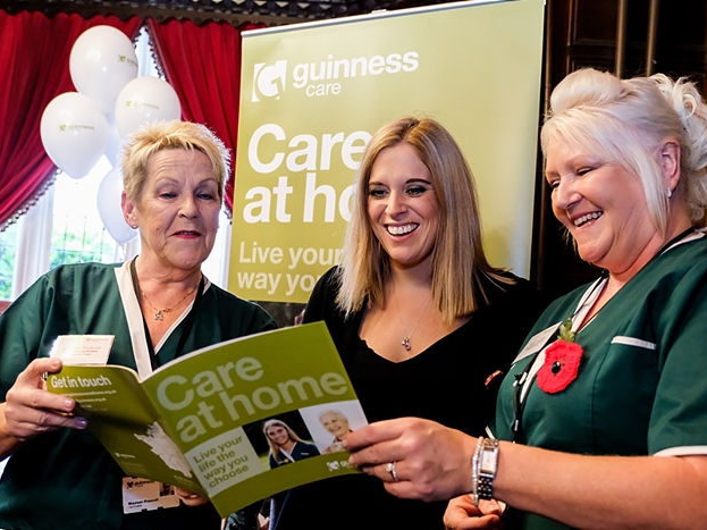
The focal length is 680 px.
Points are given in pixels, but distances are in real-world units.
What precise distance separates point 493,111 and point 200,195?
110cm

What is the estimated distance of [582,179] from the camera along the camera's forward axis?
1182 mm

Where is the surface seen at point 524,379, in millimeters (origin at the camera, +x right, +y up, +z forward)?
(320, -214, 1265)

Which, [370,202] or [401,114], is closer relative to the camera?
[370,202]

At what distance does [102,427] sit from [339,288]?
0.79m

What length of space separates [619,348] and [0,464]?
196 centimetres

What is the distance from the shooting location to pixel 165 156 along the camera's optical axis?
1612mm

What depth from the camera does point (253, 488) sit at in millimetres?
1091

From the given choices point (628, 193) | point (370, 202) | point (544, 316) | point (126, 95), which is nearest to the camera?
point (628, 193)

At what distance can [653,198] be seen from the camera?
1123mm

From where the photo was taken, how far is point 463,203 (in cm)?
175

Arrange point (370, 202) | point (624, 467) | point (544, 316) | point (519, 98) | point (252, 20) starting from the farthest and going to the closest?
point (252, 20) > point (519, 98) > point (370, 202) > point (544, 316) > point (624, 467)

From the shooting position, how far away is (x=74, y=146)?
172 inches

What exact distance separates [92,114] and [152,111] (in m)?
0.47

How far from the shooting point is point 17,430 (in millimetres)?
1287

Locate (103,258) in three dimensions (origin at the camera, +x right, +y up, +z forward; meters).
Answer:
(-2.00, 0.05, 5.44)

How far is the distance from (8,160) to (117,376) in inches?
188

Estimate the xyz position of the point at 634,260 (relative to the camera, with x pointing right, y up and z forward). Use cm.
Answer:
(49, 1, 118)

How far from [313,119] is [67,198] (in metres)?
3.60

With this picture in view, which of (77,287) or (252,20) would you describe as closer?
(77,287)

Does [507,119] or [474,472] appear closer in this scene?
[474,472]

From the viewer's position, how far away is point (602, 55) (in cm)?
280

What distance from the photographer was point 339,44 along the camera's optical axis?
252cm
